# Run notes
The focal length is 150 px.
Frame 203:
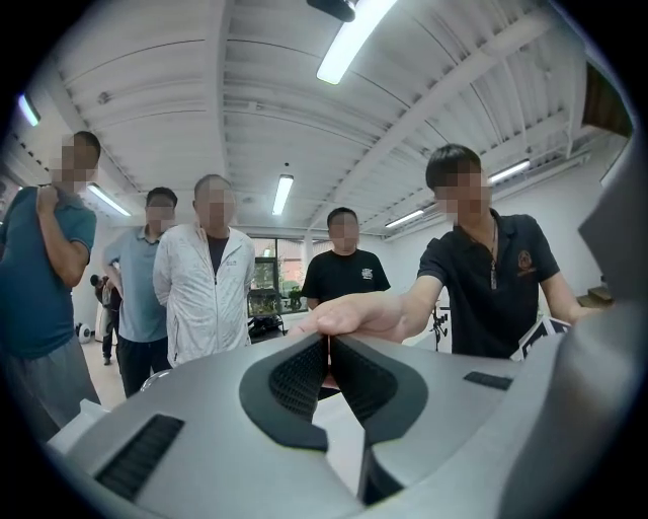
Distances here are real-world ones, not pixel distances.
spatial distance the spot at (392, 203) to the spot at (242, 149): 3.1m
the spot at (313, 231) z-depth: 4.1m
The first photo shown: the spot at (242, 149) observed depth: 1.5m
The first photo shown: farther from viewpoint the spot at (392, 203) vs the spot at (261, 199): the spot at (392, 203)
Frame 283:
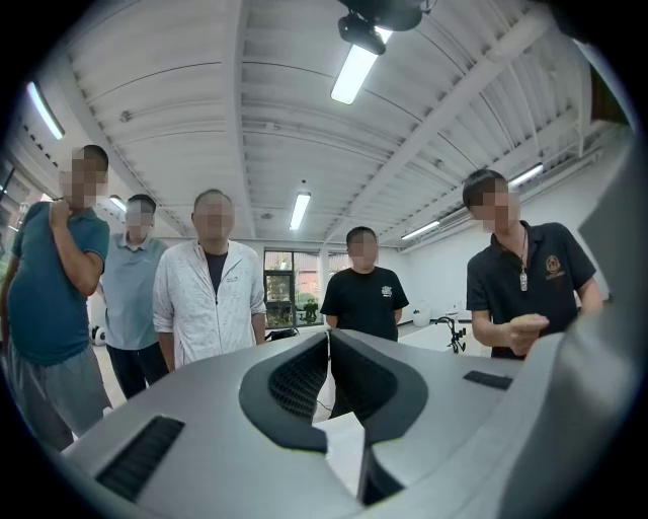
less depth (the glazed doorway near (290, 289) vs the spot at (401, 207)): the spot at (401, 207)
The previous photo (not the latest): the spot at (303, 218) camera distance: 3.6m
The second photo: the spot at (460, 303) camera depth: 3.0m
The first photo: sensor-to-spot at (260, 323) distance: 1.4m
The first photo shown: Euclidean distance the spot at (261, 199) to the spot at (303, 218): 1.2m
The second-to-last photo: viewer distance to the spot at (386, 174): 2.2m
